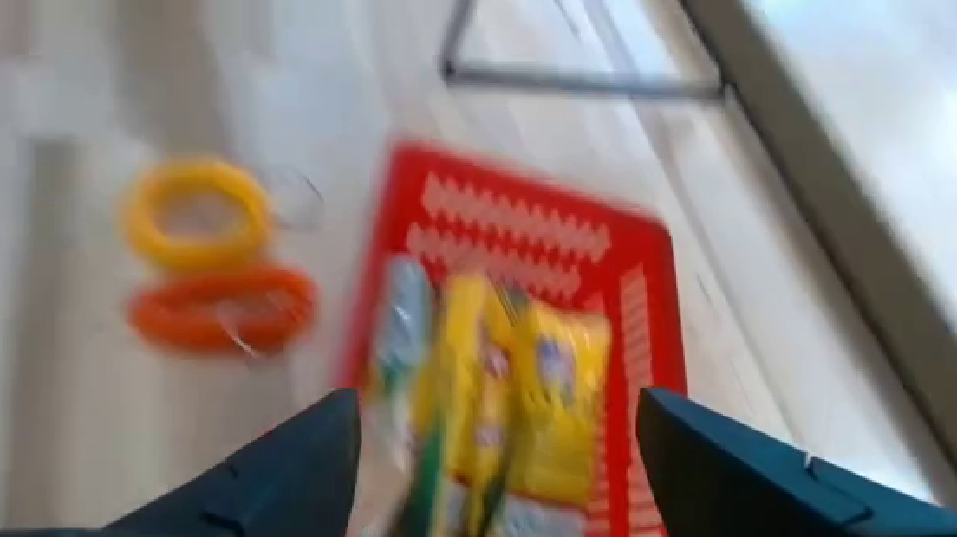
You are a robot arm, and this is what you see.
> To blur out the orange coil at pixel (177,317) for privacy, which half of the image should I blur, left or right?
left
> Scanning sideways across the image, starting from which edge, left or right, would the orange coil turn up sooner?
left
